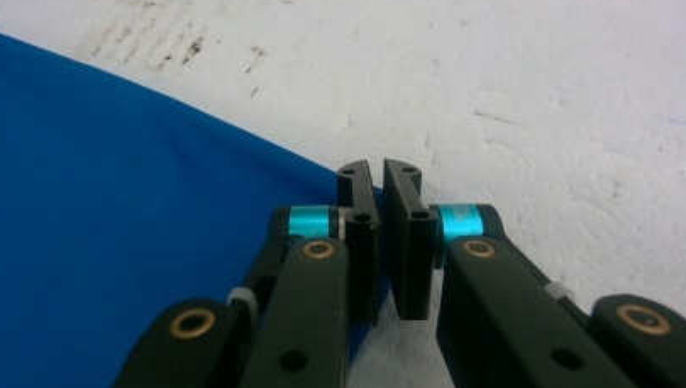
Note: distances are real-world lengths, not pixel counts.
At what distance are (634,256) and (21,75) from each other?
0.253m

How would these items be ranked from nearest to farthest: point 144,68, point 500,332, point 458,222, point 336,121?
point 500,332 → point 458,222 → point 336,121 → point 144,68

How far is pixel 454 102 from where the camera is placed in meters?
0.127

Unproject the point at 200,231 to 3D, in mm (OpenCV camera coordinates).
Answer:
(-46, 12, 119)

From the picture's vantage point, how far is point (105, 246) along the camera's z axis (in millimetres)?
124

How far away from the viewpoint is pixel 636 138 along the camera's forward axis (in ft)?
0.360

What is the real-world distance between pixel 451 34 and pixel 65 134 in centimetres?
16.2

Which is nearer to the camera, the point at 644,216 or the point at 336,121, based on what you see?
the point at 644,216

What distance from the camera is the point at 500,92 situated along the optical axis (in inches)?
4.92

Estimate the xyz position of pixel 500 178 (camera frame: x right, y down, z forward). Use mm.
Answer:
(48, -5, 112)

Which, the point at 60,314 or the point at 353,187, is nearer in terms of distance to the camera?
the point at 353,187

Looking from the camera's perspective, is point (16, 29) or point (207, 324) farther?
point (16, 29)

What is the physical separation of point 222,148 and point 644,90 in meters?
0.140

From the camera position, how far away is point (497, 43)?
0.440 ft

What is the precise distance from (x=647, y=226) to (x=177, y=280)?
129 millimetres

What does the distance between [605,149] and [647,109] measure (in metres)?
0.020

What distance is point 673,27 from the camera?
0.124 m

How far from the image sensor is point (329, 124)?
5.20 inches

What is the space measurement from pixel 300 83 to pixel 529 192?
0.294 feet

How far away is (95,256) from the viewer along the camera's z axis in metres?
0.123

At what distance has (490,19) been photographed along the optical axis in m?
0.140

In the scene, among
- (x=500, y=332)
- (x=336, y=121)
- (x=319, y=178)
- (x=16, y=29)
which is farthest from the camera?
(x=16, y=29)

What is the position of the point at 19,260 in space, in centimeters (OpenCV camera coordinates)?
(-11.4, 2.3, 12.8)
